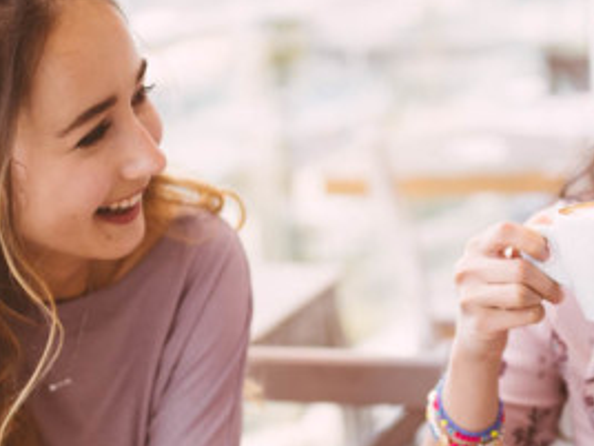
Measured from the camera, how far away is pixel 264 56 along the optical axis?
15.9 feet

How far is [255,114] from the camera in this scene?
4.77m

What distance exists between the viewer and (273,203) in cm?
472

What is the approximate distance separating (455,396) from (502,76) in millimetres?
5095

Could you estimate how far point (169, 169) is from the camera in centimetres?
161

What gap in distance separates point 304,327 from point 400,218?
704 mm

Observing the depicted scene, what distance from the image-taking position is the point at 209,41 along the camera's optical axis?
4.42 meters

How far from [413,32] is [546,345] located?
15.7 feet

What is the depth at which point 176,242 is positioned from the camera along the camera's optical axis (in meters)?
1.50

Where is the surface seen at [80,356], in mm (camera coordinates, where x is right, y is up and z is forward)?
(-245, -152, 1450)

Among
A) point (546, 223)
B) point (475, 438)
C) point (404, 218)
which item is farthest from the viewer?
point (404, 218)

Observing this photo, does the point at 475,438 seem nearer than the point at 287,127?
Yes

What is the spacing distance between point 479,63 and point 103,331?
498cm

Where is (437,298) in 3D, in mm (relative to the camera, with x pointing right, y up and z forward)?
(378, -202, 3394)

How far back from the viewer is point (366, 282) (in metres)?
4.98

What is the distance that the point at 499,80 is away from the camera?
20.4 feet

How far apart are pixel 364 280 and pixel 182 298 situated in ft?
11.6

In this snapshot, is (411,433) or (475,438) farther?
(411,433)

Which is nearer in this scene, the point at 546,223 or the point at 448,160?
the point at 546,223

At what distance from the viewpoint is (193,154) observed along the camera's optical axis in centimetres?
439

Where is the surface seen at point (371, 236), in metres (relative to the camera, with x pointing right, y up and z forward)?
(0.29, -0.05, 4.98)

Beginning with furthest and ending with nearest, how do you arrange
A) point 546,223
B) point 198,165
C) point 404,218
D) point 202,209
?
point 198,165
point 404,218
point 202,209
point 546,223

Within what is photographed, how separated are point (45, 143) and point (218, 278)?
0.27 metres
